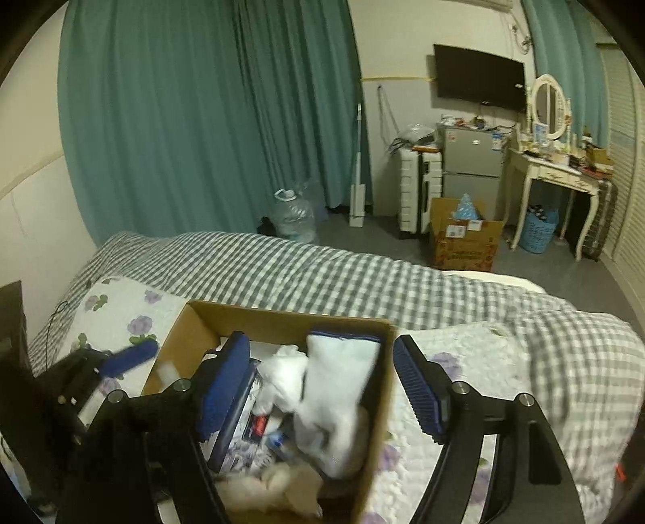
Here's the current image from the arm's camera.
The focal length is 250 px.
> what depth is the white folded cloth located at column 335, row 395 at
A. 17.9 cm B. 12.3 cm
A
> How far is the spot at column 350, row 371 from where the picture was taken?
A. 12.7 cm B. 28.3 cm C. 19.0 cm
C
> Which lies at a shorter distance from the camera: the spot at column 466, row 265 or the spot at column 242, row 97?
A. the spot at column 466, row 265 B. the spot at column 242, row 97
A
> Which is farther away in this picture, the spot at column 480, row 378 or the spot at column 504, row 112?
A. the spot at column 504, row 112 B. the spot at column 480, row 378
A
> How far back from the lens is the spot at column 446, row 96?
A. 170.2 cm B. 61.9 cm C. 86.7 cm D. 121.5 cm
D
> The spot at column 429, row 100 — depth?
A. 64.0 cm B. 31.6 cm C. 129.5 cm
C
